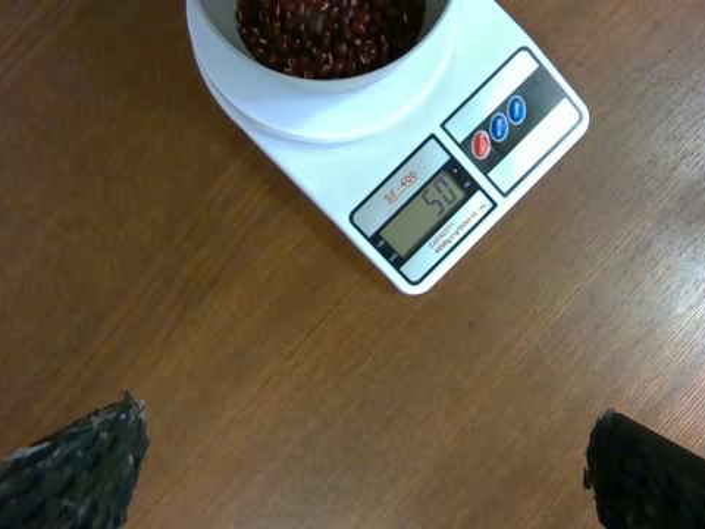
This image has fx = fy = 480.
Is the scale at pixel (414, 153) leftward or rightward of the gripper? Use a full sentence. Relative to the end effector, the scale at pixel (414, 153) falls on the right.
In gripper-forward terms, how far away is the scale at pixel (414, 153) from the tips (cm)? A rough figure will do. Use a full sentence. Along the tool axis, the scale at pixel (414, 153) sits beyond the tool tip by 20 cm.
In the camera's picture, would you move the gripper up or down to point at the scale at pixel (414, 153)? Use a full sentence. To point straight at the scale at pixel (414, 153), the robot's hand shifts in its camera picture up.
